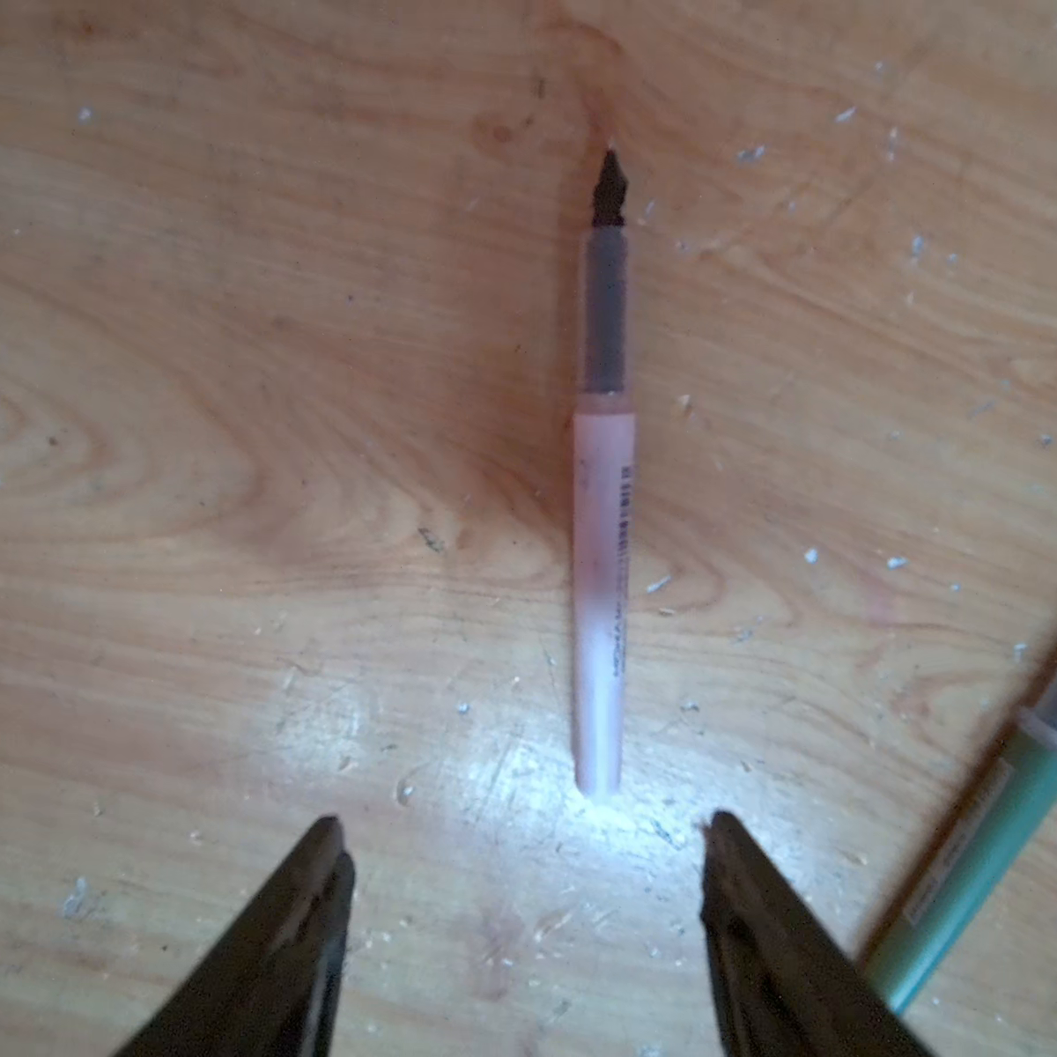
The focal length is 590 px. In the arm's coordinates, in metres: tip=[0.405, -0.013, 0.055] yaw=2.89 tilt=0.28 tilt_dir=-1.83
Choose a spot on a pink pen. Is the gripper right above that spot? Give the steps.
Pink pen: pixel (603, 424)
Going straight down, the gripper lands at: (509, 709)
Gap right in the picture ~ 0.018 m
Gap up in the picture ~ 0.061 m
Picture right, in the arm's axes = (cos(yaw), sin(yaw)) = (cos(2.89), sin(2.89)) = (-0.969, 0.249)
Picture up, in the arm's axes = (-sin(yaw), cos(yaw)) = (-0.249, -0.969)
Move = gap right * picture right + gap up * picture up = 0.018 * (-0.969, 0.249) + 0.061 * (-0.249, -0.969) = (-0.033, -0.055) m
Goal = tip + move = (0.405, -0.013) + (-0.033, -0.055) = (0.372, -0.068) m
Length of the move = sqrt((-0.033)**2 + (-0.055)**2) = 0.064 m
Lined up (within 0.02 m)? 0.064 >= 0.02, so no
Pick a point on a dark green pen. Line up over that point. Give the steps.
Dark green pen: pixel (1038, 761)
Going straight down, the gripper lands at: (509, 709)
Gap right in the picture ~ 0.115 m
Gap up in the picture ~ -0.007 m
Picture right, in the arm's axes = (cos(yaw), sin(yaw)) = (cos(2.89), sin(2.89)) = (-0.969, 0.249)
Picture up, in the arm's axes = (-sin(yaw), cos(yaw)) = (-0.249, -0.969)
Move = gap right * picture right + gap up * picture up = 0.115 * (-0.969, 0.249) + (-0.007) * (-0.249, -0.969) = (-0.110, 0.035) m
Goal = tip + move = (0.405, -0.013) + (-0.110, 0.035) = (0.295, 0.022) m
Length of the move = sqrt((-0.110)**2 + 0.035**2) = 0.115 m
Lined up before the move (within 0.02 m)? 0.115 >= 0.02, so no
